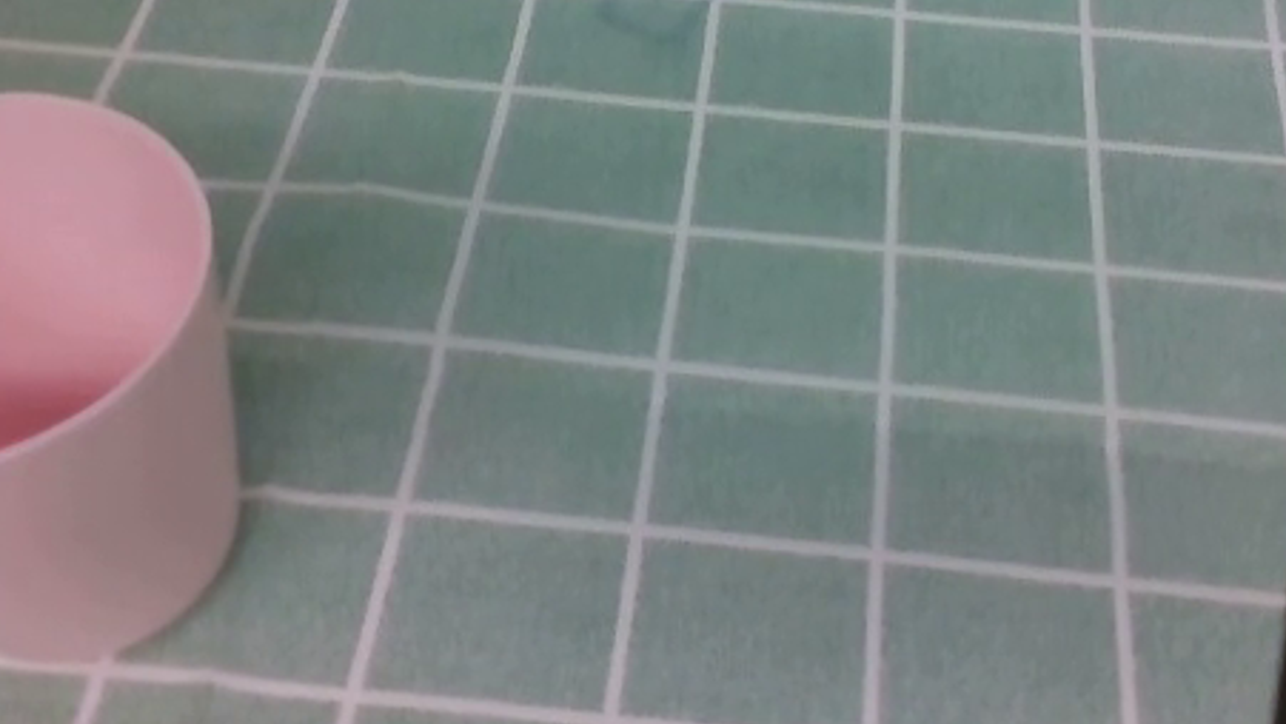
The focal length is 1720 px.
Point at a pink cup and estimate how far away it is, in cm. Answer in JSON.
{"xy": [35, 471], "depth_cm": 27.6}
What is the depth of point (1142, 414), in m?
0.39
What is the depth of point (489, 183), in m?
0.43
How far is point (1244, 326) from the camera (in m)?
0.41
